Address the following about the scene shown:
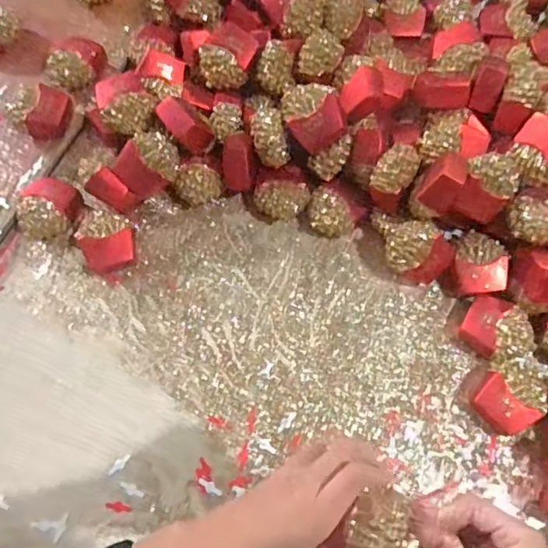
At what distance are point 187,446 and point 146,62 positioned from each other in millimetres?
533

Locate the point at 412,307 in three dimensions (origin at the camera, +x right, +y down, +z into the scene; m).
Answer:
(0.180, 0.044, 0.698)

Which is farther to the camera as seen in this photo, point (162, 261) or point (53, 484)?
point (162, 261)

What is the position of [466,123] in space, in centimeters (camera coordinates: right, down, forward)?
(25.5, -19.9, 71.2)

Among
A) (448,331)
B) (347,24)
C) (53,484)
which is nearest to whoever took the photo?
(53,484)

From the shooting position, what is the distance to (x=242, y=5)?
31.57 inches

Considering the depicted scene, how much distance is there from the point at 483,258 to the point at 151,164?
0.438 m

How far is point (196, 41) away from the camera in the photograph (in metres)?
0.763

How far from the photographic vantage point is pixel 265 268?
721 mm

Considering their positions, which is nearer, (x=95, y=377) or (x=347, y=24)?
(x=95, y=377)

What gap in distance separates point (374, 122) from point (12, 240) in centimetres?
51.8

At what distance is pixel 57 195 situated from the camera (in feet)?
2.362

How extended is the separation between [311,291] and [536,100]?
1.212ft

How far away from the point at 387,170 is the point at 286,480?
39.9 cm

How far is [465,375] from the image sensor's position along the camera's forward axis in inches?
26.12

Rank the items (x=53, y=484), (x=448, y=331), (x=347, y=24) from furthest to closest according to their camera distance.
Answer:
(x=347, y=24), (x=448, y=331), (x=53, y=484)

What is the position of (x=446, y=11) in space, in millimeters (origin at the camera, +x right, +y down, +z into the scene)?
(266, -406, 832)

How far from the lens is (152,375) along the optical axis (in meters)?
0.659

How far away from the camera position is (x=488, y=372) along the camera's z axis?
2.099 ft

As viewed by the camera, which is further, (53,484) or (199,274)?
(199,274)

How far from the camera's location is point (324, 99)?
654mm

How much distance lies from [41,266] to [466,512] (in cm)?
58.3

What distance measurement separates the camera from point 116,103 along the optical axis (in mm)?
713
